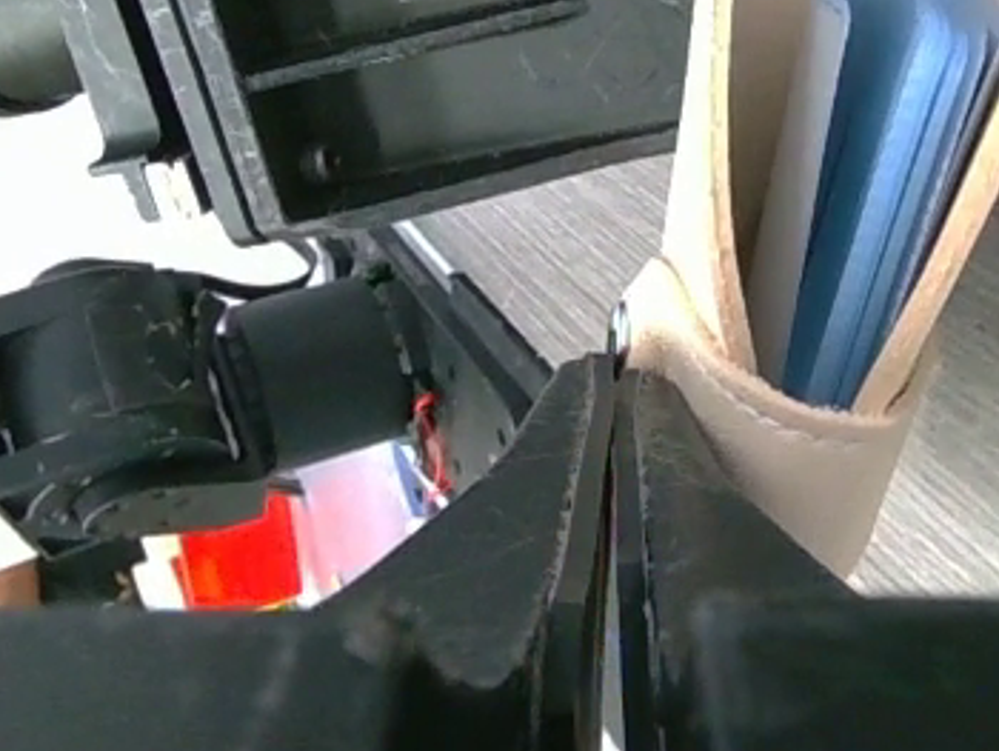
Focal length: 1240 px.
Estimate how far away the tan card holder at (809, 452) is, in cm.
13.8
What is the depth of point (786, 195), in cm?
14.1
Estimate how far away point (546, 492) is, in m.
0.101
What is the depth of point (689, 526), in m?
0.093
